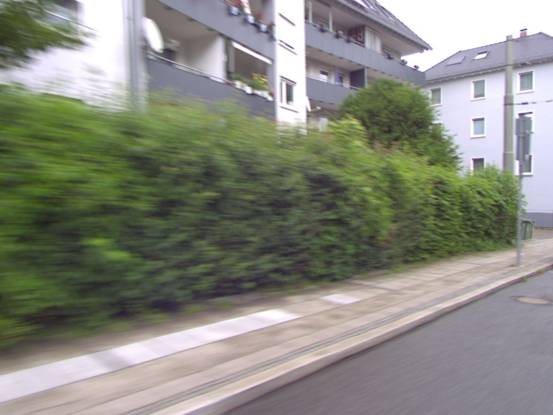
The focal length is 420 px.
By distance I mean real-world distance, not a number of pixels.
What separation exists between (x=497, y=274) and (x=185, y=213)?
23.9ft

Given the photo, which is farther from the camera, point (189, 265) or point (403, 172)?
point (403, 172)

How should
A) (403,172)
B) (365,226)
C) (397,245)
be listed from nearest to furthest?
1. (365,226)
2. (403,172)
3. (397,245)

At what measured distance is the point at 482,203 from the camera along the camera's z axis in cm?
1359

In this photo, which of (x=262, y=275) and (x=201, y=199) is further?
(x=262, y=275)

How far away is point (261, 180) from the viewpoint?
6.06 metres

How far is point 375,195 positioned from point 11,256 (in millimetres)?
6482

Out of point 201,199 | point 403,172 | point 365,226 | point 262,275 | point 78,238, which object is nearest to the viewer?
point 78,238

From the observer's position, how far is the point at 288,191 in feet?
22.5

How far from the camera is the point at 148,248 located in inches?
199

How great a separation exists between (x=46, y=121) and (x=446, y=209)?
10702mm

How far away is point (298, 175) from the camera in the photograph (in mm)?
6275

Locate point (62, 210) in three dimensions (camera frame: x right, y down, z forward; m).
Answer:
(-2.16, 0.03, 4.16)

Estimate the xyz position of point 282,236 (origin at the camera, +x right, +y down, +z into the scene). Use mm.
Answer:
(83, 445, 6738)

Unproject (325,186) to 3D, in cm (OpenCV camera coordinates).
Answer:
(84, -35, 729)

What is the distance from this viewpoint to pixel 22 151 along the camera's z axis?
12.6 feet

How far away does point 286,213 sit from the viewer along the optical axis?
6792 millimetres

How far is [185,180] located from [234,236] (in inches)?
46.5

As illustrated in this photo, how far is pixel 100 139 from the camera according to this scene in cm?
441

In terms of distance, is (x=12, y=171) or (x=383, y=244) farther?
(x=383, y=244)

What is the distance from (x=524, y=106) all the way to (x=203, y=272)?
3678 centimetres

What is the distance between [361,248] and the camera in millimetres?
8610

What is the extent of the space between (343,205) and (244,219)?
2096mm
